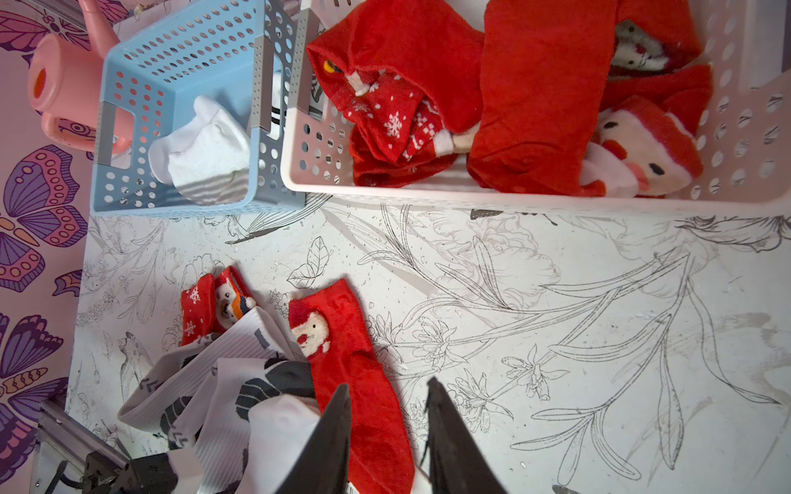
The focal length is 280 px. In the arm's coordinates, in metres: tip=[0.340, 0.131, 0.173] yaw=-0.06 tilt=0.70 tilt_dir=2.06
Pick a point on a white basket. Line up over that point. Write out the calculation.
White basket: at (322, 161)
Where the gripper would land: (466, 325)
Offset right in the picture ~ -0.118 m
Offset up in the picture ~ 0.138 m
Picture right, in the arm's axes = (cos(yaw), sin(yaw)) = (cos(-0.06), sin(-0.06)) = (0.998, -0.060)
Picture up, in the arm's axes = (-sin(yaw), cos(yaw)) = (0.060, 0.998)
Move = offset right * picture right + offset up * picture up = -0.118 * (0.998, -0.060) + 0.138 * (0.060, 0.998) = (-0.109, 0.145) m
Target = tip + move = (0.340, 0.131) + (-0.109, 0.145) = (0.231, 0.276) m
Length of the move = sqrt((-0.109)**2 + 0.145**2) = 0.181 m
Lined up before moving (within 0.02 m)? 0.181 >= 0.02, so no
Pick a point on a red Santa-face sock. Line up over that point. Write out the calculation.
Red Santa-face sock: at (325, 318)
Where the gripper would land: (466, 325)
Offset right in the picture ~ -0.147 m
Offset up in the picture ~ -0.002 m
Picture right, in the arm's axes = (cos(yaw), sin(yaw)) = (cos(-0.06), sin(-0.06)) = (0.998, -0.060)
Picture up, in the arm's axes = (-sin(yaw), cos(yaw)) = (0.060, 0.998)
Move = offset right * picture right + offset up * picture up = -0.147 * (0.998, -0.060) + (-0.002) * (0.060, 0.998) = (-0.147, 0.007) m
Target = tip + move = (0.340, 0.131) + (-0.147, 0.007) = (0.193, 0.138) m
Length of the move = sqrt((-0.147)**2 + 0.007**2) = 0.147 m
Lined up before moving (within 0.02 m)? 0.147 >= 0.02, so no
